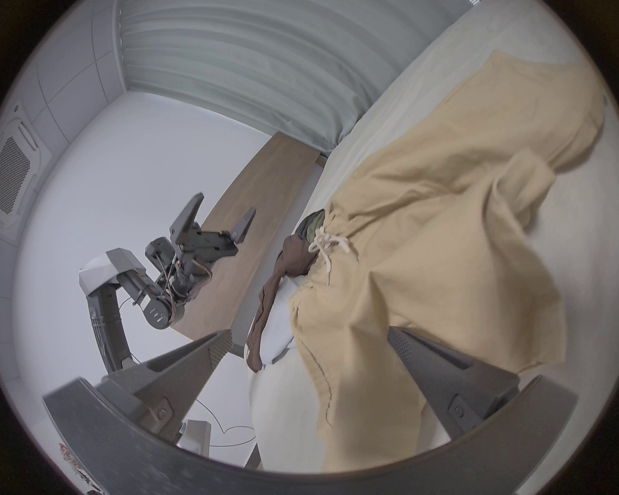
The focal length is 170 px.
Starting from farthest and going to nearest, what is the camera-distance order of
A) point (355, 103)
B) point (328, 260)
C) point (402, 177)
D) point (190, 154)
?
point (190, 154) → point (355, 103) → point (328, 260) → point (402, 177)

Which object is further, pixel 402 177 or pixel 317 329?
pixel 317 329

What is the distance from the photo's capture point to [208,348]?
66 mm

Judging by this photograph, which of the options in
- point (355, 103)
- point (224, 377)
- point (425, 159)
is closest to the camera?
point (425, 159)

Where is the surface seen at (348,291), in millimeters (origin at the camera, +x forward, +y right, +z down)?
(222, 53, 60)

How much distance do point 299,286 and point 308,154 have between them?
115.8 centimetres

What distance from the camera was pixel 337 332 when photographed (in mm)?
185

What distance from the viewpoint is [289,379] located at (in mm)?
236

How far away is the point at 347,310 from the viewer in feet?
0.64

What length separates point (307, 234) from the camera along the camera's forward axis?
1.456ft

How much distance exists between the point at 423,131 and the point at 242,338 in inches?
39.32

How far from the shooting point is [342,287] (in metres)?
0.23

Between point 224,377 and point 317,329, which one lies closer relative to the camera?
point 317,329

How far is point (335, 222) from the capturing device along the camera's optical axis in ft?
0.98

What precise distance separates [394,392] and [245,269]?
84.8 cm

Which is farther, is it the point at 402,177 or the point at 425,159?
the point at 402,177

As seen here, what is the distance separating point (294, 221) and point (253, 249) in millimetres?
313

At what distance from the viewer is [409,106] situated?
287 mm

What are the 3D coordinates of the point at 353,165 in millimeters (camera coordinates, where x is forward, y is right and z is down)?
(480, 138, -256)

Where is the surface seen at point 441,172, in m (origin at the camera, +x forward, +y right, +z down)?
(0.109, 0.110, -0.063)

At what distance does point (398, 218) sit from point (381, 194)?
0.03m

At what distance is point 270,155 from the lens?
1078mm

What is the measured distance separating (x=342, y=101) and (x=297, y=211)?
2.518 feet
